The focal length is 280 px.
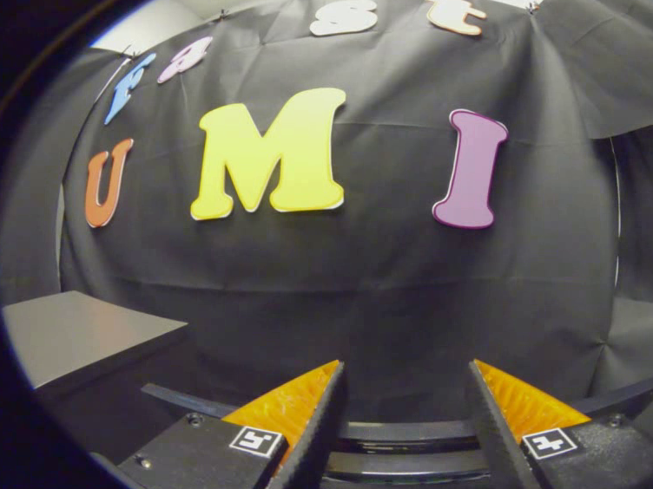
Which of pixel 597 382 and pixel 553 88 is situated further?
pixel 553 88

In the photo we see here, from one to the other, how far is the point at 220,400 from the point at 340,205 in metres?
0.69

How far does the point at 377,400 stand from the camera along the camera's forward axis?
1.994 ft

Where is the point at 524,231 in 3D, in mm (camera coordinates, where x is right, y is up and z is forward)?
(425, 43, 513)

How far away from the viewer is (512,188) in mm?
521

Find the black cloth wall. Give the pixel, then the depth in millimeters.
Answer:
(389, 291), 579 millimeters

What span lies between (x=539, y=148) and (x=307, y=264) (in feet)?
1.96

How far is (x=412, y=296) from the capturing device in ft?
1.89

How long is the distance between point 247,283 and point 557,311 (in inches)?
27.22

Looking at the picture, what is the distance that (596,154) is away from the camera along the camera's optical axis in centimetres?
38.6

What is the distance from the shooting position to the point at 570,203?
434mm

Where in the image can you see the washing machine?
(406, 465)

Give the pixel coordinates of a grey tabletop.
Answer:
[79,334]

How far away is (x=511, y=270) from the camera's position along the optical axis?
531 millimetres

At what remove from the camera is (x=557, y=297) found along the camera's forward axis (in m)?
0.45

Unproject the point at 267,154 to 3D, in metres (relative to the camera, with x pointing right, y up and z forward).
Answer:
(-0.135, 0.213, 0.568)

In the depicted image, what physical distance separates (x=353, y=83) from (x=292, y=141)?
0.21 metres

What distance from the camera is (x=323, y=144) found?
54.9cm

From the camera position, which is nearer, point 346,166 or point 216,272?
point 346,166
